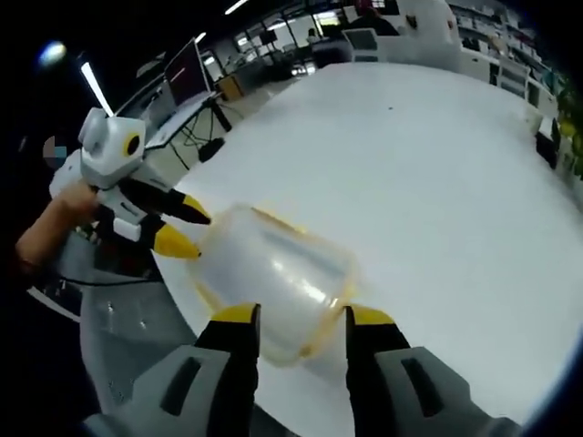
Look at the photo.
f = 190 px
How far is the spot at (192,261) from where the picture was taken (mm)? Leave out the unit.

296

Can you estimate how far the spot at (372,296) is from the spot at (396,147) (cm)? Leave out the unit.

25.3

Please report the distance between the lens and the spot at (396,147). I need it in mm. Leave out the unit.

290

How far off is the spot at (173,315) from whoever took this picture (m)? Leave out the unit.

0.263

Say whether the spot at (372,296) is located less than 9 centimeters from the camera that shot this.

No

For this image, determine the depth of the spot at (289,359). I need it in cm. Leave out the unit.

17.1

